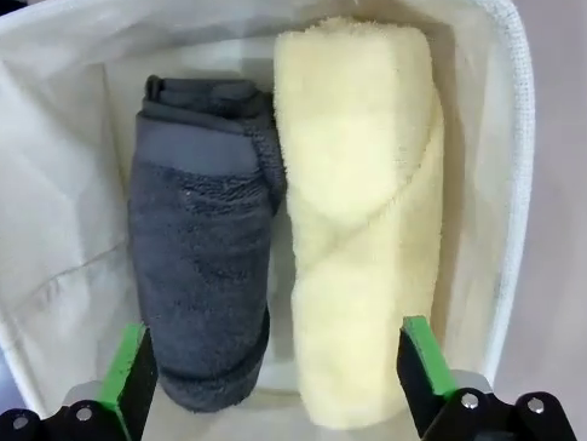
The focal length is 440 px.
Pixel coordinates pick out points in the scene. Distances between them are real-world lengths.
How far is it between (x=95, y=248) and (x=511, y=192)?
226mm

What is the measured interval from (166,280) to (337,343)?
0.10 m

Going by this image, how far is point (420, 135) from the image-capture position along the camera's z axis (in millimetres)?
188

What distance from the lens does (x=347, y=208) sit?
0.656ft

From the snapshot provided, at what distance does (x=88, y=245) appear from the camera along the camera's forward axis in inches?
9.55

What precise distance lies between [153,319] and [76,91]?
0.14 meters

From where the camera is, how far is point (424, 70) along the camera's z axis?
180 mm

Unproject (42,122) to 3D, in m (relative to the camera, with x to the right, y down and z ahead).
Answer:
(-0.128, -0.050, 0.195)

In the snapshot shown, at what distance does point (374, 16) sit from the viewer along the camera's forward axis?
184mm

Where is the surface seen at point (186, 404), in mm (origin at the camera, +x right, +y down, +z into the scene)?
(-67, 118, 258)

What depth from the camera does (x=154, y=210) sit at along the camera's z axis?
20.9 cm

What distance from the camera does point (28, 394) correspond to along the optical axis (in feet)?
0.63

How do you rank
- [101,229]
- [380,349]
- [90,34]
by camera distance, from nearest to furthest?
1. [90,34]
2. [380,349]
3. [101,229]

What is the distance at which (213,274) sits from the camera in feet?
0.73

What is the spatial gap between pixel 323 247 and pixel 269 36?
123 mm

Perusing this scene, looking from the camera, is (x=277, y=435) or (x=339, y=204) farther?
(x=277, y=435)

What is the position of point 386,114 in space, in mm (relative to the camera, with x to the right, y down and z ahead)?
(40, -45, 181)

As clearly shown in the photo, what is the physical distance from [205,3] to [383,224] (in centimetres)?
12.3

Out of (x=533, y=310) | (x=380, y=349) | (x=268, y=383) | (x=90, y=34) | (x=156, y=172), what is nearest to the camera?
(x=90, y=34)

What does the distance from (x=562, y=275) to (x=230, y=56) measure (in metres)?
0.27

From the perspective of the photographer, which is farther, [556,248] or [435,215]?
[556,248]

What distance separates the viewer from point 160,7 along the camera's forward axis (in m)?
0.14
